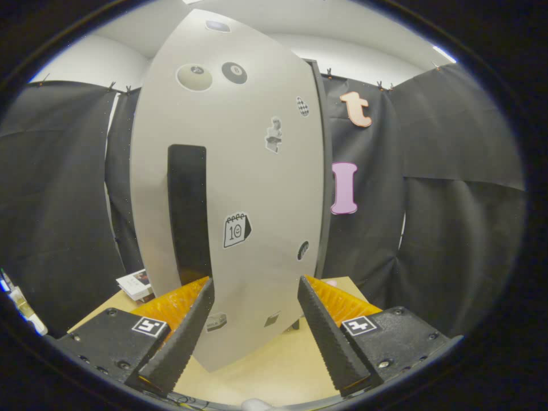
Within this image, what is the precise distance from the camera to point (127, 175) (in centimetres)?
79.4

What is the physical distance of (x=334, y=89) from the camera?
90.2 cm

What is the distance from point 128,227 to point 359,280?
5.074ft

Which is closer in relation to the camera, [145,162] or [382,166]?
[145,162]

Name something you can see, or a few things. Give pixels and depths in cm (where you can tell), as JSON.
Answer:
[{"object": "small white box", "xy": [135, 283], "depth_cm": 51.6}, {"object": "shoe cabinet door", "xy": [246, 188]}, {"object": "light wooden table", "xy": [274, 365]}]

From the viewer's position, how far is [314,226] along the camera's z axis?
393 mm

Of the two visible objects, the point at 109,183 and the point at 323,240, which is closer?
the point at 323,240

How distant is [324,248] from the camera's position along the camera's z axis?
439 millimetres

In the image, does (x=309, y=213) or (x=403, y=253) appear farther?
(x=403, y=253)

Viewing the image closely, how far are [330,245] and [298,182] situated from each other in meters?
0.846

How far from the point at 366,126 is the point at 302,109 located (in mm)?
879

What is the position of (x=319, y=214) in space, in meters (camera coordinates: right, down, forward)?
(0.105, 0.024, 0.408)

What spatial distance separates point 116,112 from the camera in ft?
2.369

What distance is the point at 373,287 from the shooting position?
1.072 metres

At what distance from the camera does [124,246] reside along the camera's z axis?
829 mm

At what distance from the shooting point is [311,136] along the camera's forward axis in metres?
0.343

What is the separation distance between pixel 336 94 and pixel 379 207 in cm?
84.8

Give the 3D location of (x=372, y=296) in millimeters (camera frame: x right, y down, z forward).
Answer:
(785, 781, 1083)
